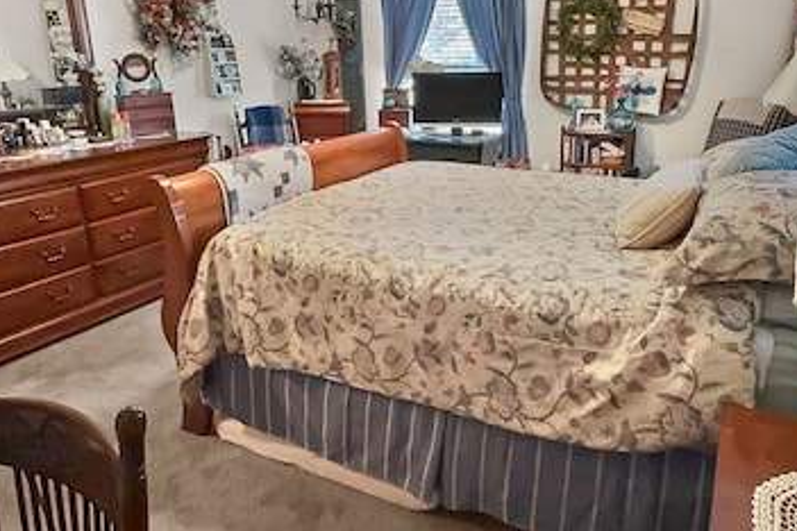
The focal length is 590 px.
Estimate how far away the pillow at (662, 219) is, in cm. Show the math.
Opposite edges: (617, 219), (693, 219)
Physical span ~ 22.8 cm
Apparent span = 693 - 617 = 76 px
Distance = focal length * physical span / apparent span = 590 * 22.8 / 76 = 177.0 cm
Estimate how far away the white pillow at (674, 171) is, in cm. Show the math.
Opposite edges: (644, 182), (703, 177)
Physical span ~ 20.2 cm
Apparent span = sqrt((703 - 644)**2 + (182 - 177)**2) = 59 px
Distance = focal length * physical span / apparent span = 590 * 20.2 / 59 = 202.0 cm
